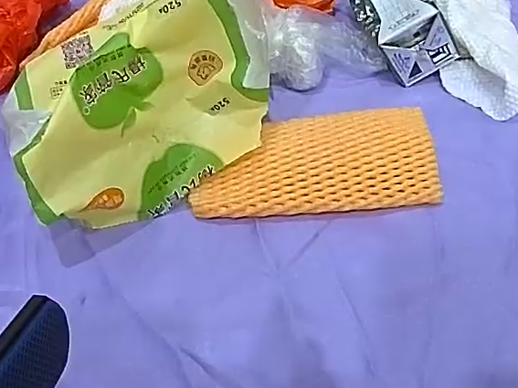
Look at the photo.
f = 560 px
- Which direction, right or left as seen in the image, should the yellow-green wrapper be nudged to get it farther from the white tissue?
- Left.
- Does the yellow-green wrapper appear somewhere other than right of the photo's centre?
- Yes.
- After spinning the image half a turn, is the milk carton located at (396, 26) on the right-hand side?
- No.
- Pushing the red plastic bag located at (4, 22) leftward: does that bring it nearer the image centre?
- No.
